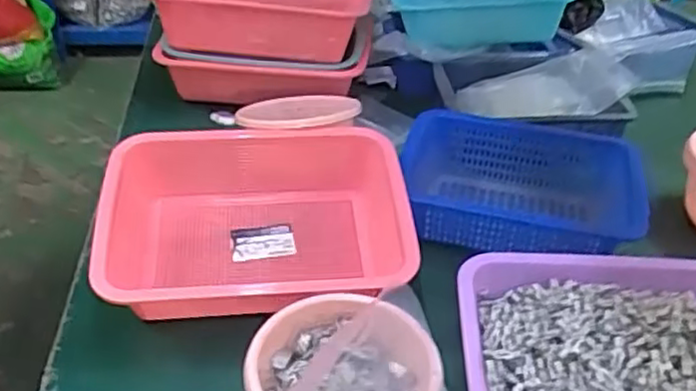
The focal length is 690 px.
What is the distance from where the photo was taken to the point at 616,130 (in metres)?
0.884

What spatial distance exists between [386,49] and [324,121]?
0.310 m

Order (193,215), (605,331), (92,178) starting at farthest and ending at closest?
(92,178)
(193,215)
(605,331)

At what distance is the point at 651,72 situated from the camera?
3.399ft

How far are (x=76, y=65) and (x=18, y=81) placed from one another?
0.802ft

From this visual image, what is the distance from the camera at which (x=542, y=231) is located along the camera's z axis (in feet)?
2.322

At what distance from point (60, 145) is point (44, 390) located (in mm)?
1712

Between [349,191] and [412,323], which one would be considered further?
[349,191]

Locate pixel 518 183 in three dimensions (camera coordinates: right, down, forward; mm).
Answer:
(211, -15, 855)

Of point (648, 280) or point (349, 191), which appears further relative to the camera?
point (349, 191)

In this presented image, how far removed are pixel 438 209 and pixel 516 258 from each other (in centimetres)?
11.1

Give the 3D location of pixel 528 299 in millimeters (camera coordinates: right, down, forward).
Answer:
(165, 95, 627)

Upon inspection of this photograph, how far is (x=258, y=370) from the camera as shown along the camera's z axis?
0.555m

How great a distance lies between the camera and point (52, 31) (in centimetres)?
237.6

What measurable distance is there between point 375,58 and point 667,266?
54.3 centimetres

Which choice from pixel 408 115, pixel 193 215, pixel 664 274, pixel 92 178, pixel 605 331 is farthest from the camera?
pixel 92 178

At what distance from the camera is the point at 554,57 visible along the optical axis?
39.81 inches

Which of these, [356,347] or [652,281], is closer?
[356,347]

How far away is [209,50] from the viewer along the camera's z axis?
3.108 feet

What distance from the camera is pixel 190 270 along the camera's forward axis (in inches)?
28.90

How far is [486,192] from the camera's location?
85.8 centimetres

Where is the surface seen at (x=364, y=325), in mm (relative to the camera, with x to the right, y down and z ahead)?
(14, 112, 592)

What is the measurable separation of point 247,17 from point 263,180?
220 millimetres
